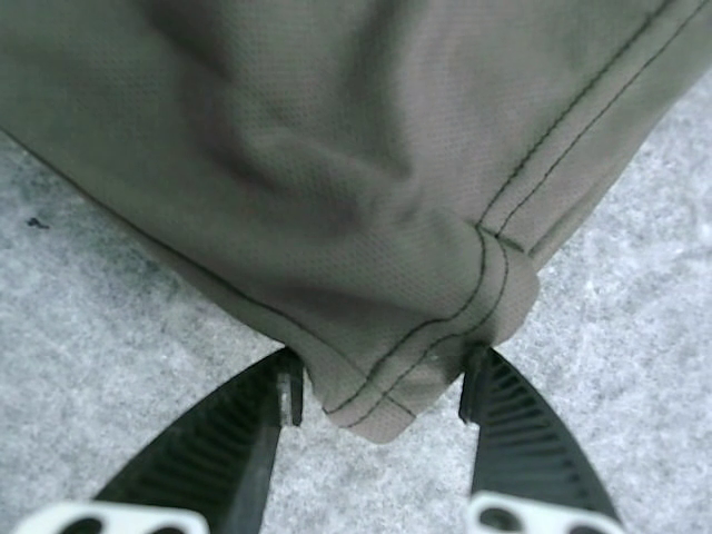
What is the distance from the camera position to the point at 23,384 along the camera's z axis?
0.136 meters

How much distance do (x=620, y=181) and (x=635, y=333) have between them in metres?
0.042

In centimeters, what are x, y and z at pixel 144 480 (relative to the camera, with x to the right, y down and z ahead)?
(-3.2, 3.4, 8.0)

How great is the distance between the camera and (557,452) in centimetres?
8.7

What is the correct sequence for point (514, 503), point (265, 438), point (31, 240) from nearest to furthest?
point (514, 503) < point (265, 438) < point (31, 240)

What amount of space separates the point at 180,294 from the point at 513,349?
0.092 meters

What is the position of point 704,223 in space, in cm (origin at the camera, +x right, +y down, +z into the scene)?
(9.8, -1.1, 13.9)

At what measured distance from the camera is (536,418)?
0.094 metres

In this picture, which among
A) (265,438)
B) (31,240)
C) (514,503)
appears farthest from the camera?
(31,240)

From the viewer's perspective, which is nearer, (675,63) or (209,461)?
(209,461)

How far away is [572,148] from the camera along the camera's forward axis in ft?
0.393

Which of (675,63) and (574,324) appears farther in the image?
(574,324)

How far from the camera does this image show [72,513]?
71 mm

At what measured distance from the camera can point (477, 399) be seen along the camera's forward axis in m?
0.106

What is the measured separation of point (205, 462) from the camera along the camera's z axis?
0.286 ft

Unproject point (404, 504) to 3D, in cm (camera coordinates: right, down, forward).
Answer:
(1.6, 6.9, 14.4)

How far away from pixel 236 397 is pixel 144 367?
4.9 centimetres

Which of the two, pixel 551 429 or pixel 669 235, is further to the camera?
pixel 669 235

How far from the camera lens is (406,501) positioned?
5.67 inches

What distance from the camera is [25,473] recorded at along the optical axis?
0.455ft

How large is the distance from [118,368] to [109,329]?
0.011 m

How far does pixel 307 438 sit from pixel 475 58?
0.348ft
